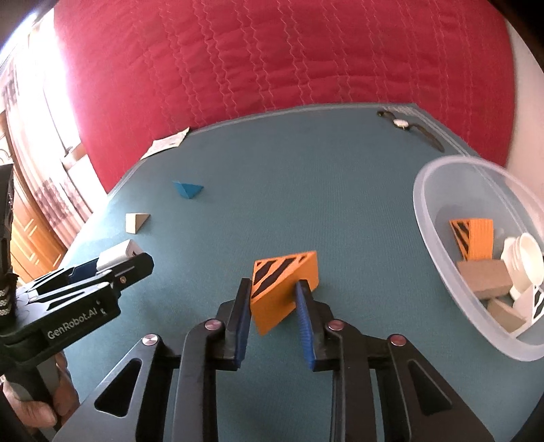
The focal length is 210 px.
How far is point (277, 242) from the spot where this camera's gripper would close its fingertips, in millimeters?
56

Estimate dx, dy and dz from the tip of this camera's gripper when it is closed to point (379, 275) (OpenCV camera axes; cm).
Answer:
(7.5, -0.4, 0.7)

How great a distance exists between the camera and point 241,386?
0.341 ft

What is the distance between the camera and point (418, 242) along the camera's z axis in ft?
0.474

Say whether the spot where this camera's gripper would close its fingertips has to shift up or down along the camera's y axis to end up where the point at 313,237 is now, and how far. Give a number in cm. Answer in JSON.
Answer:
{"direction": "up", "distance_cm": 3.1}

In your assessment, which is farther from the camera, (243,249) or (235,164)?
(235,164)

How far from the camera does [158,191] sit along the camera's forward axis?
31.0cm

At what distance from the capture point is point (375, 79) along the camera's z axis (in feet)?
1.201

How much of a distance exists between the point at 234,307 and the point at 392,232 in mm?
142

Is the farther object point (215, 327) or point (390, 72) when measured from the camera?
point (390, 72)

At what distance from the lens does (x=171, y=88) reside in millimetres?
431

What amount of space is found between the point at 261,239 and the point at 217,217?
0.066 metres

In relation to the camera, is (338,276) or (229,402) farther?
(338,276)

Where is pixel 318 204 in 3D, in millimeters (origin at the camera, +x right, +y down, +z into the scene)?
(43, -26, 201)

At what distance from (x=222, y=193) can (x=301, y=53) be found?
1.325 feet

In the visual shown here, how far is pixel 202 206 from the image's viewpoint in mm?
244

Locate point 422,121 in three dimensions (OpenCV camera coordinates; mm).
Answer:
(308, -228, 309)

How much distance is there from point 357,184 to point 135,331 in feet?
0.871

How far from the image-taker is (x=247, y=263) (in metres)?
0.170

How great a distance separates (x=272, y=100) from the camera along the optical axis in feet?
1.480

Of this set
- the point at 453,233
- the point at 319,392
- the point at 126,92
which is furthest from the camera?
the point at 126,92

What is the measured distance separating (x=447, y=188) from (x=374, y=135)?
16.8cm

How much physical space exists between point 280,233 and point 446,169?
0.624 ft

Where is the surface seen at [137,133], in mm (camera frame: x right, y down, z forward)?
(-453, -324, 528)

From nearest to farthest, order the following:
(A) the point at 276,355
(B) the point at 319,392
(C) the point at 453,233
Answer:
(B) the point at 319,392 → (A) the point at 276,355 → (C) the point at 453,233

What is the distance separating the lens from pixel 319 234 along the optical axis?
0.175 m

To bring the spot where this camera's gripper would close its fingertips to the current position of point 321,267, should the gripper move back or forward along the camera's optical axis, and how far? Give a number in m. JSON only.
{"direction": "forward", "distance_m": 0.024}
